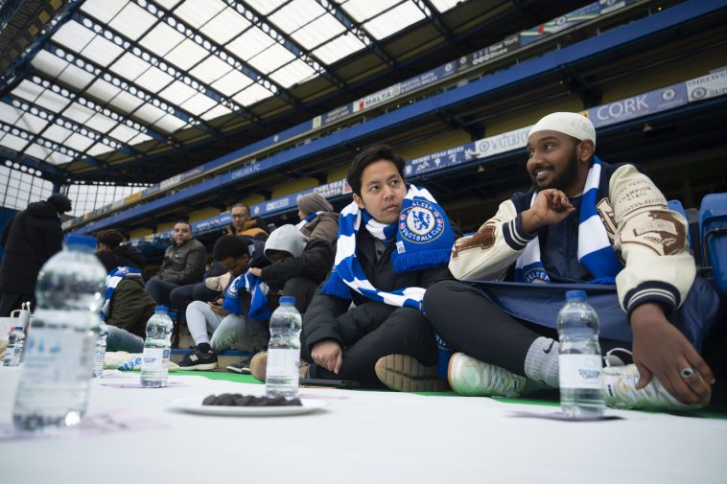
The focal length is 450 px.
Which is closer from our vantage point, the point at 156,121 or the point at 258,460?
the point at 258,460

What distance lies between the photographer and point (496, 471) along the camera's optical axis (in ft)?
1.54

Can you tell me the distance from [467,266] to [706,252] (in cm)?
67

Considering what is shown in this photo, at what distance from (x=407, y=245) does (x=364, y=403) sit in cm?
78

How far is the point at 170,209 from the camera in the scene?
56.0 ft

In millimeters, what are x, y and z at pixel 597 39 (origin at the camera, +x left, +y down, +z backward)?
(-3895, -3375, -7488)

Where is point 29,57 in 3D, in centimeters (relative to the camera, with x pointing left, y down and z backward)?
(928, -511, -1246)

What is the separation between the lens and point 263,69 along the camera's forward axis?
495 inches

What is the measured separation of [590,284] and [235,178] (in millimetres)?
13835

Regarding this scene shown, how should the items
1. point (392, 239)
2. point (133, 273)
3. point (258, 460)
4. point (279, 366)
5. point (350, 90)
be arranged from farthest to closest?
point (350, 90), point (133, 273), point (392, 239), point (279, 366), point (258, 460)

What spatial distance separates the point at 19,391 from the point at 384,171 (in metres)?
1.62

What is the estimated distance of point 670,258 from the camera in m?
1.10

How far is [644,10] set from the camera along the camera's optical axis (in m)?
7.38

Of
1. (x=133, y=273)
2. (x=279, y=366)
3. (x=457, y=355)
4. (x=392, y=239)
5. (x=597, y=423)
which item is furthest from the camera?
(x=133, y=273)

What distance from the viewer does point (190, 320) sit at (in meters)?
3.50

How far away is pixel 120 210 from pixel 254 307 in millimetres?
18304

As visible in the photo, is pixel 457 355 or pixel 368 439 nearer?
pixel 368 439

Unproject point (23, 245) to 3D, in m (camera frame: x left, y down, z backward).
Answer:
(2.81, 0.03, -3.71)

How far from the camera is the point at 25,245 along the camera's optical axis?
3.72 m

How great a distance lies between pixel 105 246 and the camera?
421 cm

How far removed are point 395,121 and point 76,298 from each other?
10.2 meters

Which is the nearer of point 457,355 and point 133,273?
point 457,355

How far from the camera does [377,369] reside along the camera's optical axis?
151cm
